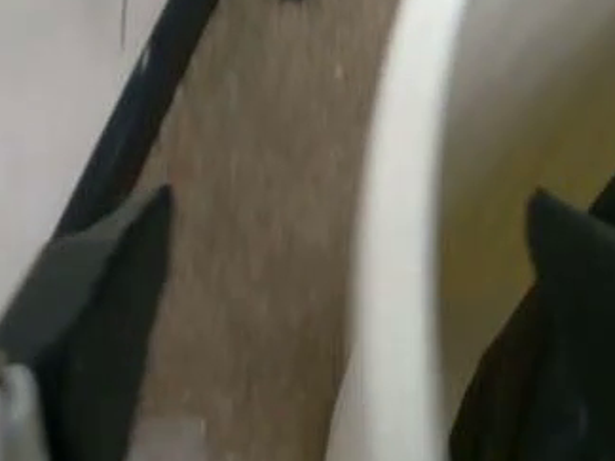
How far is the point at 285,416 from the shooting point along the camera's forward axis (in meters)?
0.35

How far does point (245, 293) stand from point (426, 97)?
0.27m

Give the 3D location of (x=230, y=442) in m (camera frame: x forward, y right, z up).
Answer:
(0.340, -0.042, -0.088)

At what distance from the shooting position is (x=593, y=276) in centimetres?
11.8

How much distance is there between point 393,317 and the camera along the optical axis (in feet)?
0.31

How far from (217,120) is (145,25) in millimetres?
79

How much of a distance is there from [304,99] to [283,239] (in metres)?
0.07

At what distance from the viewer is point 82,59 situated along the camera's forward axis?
0.27m

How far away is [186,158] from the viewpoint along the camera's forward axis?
377 millimetres

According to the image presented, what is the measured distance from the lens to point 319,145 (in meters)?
0.39

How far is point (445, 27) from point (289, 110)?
0.953ft

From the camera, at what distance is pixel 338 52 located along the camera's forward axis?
16.21 inches

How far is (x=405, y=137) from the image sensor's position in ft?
0.34

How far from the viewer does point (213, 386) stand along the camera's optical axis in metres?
0.35

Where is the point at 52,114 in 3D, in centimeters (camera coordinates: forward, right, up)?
(25.8, -10.8, 3.7)

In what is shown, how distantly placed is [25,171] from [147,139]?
116mm

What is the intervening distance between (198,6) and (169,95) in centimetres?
4.5

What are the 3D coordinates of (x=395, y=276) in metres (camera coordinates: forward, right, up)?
(0.096, 0.014, -0.005)
